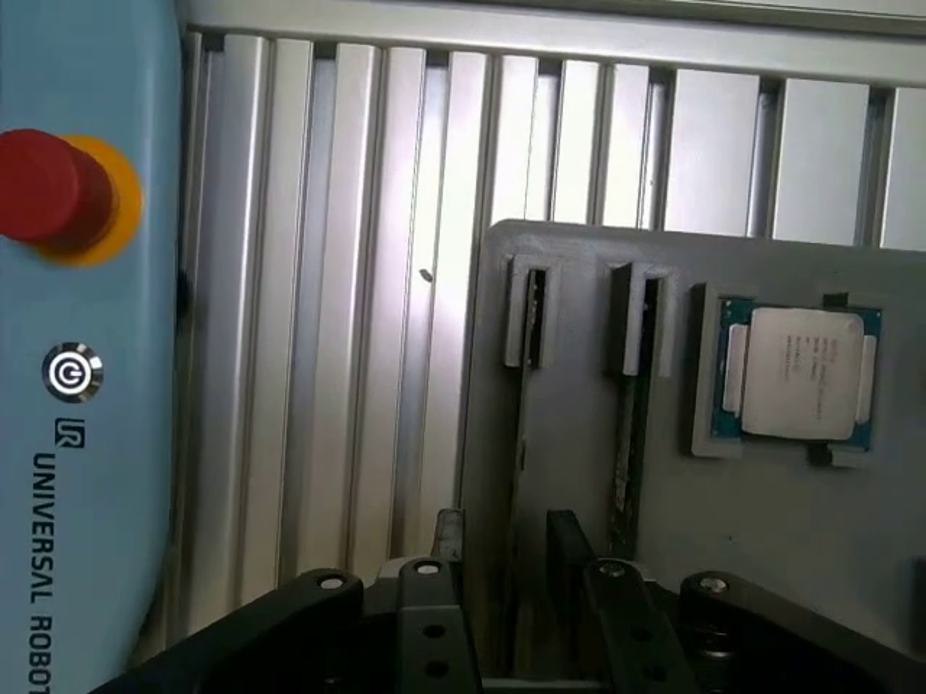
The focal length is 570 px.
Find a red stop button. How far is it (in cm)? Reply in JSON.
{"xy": [55, 191], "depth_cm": 14.2}
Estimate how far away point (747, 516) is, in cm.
19.9
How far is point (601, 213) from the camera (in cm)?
20.4
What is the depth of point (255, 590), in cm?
20.7
